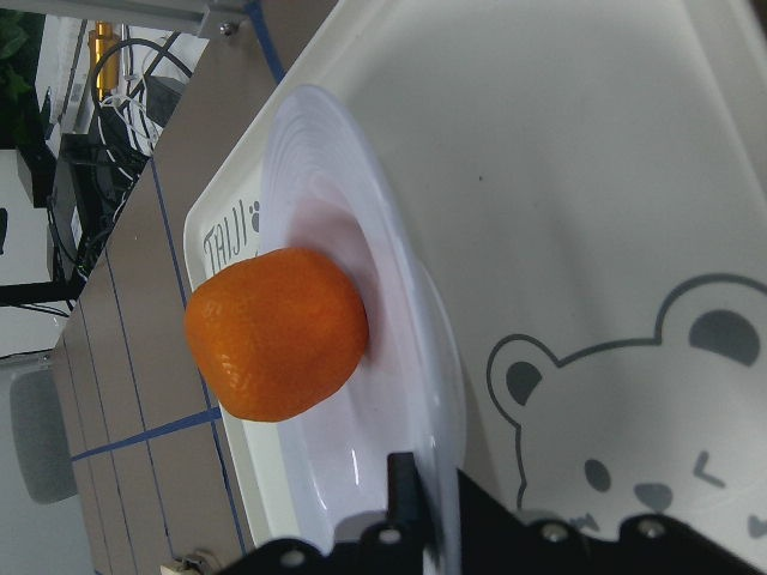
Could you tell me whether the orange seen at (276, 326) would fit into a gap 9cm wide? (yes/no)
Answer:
yes
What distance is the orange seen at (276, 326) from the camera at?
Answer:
20.4cm
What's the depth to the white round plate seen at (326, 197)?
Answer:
22.2cm
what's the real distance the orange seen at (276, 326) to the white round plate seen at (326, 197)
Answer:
5.6cm
